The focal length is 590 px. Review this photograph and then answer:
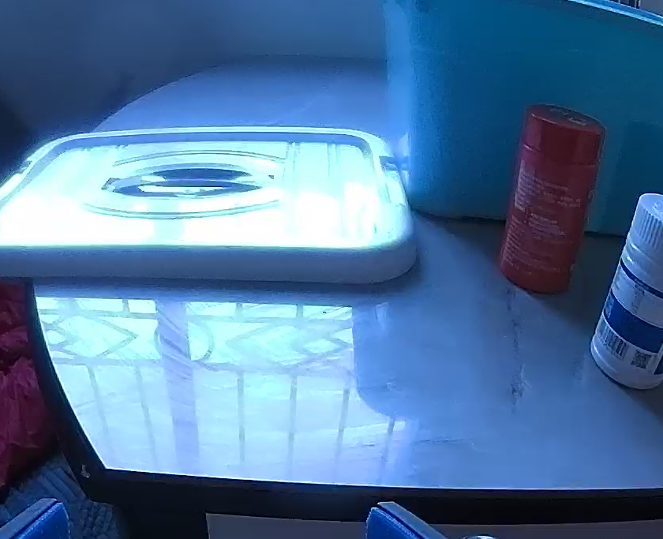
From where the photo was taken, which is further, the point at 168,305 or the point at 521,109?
the point at 521,109

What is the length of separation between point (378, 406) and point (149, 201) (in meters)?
0.23

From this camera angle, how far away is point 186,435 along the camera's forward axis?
0.24 metres

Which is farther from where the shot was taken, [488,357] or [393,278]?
[393,278]

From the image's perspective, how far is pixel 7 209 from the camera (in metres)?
0.40

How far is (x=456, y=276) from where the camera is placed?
0.36 m

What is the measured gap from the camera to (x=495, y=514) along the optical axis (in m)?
0.22

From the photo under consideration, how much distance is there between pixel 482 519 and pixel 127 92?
0.92 meters

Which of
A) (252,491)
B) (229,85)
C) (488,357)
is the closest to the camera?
(252,491)

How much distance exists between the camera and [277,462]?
0.23m

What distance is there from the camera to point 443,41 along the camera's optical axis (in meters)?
0.35

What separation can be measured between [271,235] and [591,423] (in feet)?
0.70

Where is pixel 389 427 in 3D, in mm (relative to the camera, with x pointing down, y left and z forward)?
(67, -26, 252)

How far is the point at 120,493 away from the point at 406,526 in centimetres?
15.4

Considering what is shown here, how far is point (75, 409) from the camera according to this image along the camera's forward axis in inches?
9.77

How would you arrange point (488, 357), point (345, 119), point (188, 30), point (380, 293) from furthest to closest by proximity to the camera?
point (188, 30) > point (345, 119) > point (380, 293) > point (488, 357)

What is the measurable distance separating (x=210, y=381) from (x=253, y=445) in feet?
0.15

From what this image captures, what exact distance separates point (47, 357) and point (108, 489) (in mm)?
90

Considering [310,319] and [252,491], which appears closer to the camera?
[252,491]

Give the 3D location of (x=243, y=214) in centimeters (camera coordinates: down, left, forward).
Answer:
(-3.7, 5.7, 38.8)

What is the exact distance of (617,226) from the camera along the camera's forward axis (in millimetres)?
419

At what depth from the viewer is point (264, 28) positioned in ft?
2.98

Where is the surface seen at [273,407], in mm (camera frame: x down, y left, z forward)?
(61, 25, 258)
